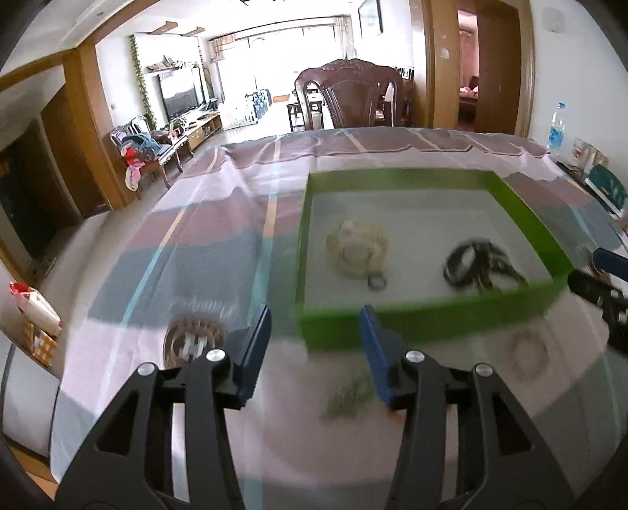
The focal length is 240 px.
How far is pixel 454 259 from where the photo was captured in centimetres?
24.3

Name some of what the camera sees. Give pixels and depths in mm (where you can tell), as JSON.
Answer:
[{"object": "cream watch", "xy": [356, 251], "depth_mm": 239}, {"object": "small ring", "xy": [376, 283]}, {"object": "green tray", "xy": [411, 313], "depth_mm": 146}, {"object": "striped tablecloth", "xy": [196, 235], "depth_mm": 352}]

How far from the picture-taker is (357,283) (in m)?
0.249

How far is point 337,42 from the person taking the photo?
3845 millimetres

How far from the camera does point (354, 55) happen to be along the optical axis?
405.9cm

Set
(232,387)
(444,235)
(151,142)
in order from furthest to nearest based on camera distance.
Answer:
(151,142) → (444,235) → (232,387)

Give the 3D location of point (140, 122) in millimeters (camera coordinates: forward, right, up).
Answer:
(2397, -2449, 1787)

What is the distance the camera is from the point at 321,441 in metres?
0.140

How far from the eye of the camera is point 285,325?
0.221 metres

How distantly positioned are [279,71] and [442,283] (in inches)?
226.07

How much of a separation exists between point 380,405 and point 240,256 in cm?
23.7

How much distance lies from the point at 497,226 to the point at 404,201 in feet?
0.485

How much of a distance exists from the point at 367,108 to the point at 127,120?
326.5 centimetres

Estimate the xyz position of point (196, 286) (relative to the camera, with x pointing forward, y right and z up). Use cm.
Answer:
(27.2, -14.6, -4.7)

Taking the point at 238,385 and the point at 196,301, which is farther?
the point at 196,301

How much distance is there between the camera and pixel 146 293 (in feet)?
0.886

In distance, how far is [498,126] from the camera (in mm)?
2076

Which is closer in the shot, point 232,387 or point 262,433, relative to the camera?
point 232,387
